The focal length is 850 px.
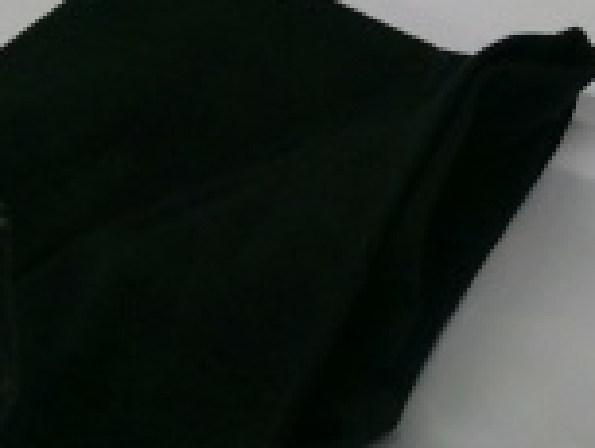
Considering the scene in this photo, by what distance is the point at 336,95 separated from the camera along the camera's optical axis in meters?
0.24

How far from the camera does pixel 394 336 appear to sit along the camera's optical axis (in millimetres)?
186

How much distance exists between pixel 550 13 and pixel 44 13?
0.19 m

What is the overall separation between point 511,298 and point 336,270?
0.04 m

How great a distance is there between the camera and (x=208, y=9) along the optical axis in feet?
0.95

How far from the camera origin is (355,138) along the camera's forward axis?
0.22 m

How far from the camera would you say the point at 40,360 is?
0.726ft

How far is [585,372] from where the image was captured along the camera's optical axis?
183 millimetres

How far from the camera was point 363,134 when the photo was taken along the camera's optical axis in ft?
0.72

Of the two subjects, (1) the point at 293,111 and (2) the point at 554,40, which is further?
(1) the point at 293,111

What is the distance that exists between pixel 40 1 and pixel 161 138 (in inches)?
4.32

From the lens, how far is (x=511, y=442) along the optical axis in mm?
180

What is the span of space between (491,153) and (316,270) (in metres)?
0.06

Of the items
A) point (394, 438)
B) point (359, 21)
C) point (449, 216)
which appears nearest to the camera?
point (394, 438)

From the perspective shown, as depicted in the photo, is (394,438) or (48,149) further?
(48,149)

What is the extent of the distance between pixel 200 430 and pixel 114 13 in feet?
0.55

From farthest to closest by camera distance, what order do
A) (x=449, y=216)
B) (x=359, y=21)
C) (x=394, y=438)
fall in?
(x=359, y=21)
(x=449, y=216)
(x=394, y=438)

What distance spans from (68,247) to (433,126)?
0.383 ft

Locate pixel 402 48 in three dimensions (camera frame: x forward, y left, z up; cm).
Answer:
(23.7, -3.0, 5.0)

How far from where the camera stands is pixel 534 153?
8.65 inches

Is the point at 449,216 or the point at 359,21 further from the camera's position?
the point at 359,21

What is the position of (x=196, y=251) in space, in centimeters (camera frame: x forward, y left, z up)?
(22.8, 2.6, -0.7)

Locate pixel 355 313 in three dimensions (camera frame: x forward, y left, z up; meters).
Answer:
(0.189, -0.013, -0.020)
